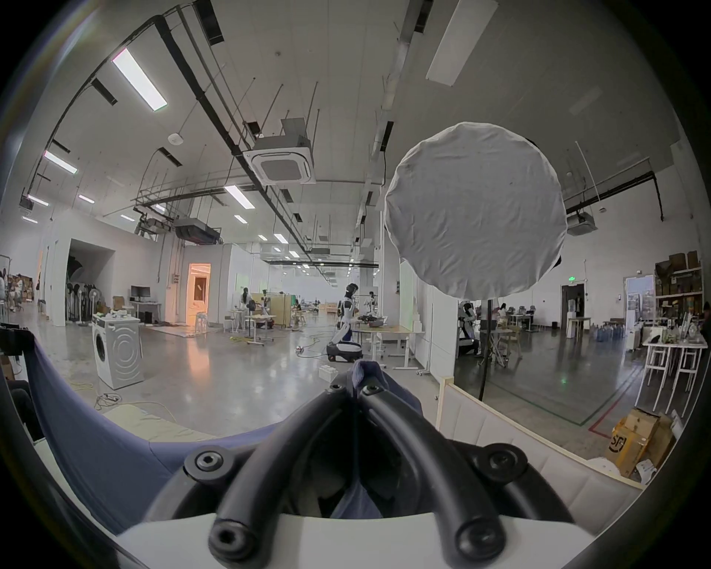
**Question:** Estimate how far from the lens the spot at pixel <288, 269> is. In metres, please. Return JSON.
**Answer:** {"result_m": 7.06}

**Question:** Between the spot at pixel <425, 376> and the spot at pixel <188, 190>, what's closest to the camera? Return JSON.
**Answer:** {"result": "spot at pixel <425, 376>"}

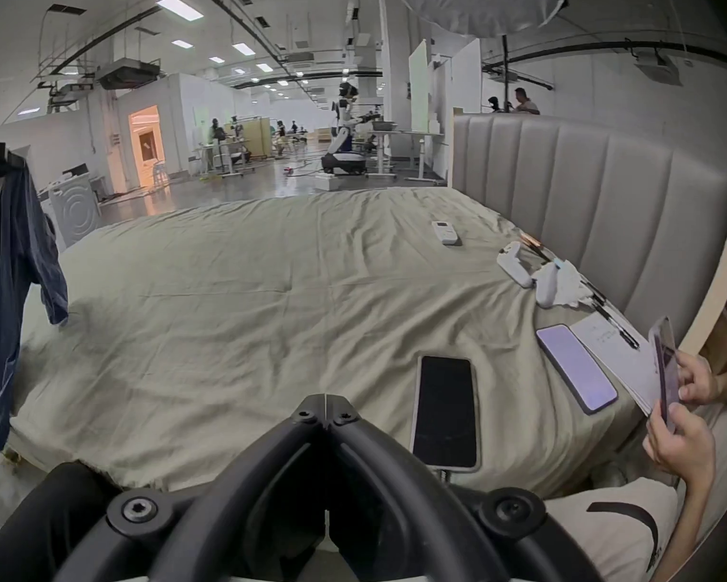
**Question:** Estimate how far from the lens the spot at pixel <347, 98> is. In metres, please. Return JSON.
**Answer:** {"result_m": 3.61}

